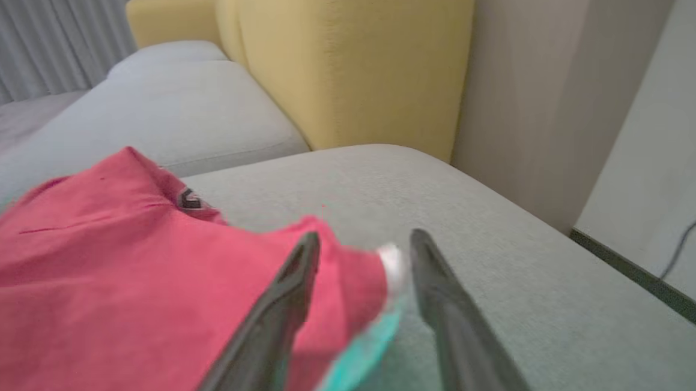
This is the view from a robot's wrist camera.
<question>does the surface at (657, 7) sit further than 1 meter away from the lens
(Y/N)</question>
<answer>N.</answer>
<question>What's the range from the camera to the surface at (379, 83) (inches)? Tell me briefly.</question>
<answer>From the viewpoint of this photo, the surface at (379, 83) is 20.4 inches away.</answer>
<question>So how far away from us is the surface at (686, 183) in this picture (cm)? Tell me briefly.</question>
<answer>The z-distance from the camera to the surface at (686, 183) is 49.5 centimeters.</answer>
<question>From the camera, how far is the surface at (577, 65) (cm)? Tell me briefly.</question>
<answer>The surface at (577, 65) sits 44.2 centimeters from the camera.</answer>
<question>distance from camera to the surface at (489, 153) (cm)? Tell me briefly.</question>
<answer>From the lens, the surface at (489, 153) is about 60.8 centimeters away.</answer>
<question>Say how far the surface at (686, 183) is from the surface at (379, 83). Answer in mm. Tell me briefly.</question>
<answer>As the crow flies, the surface at (686, 183) to the surface at (379, 83) is 592 millimeters.</answer>
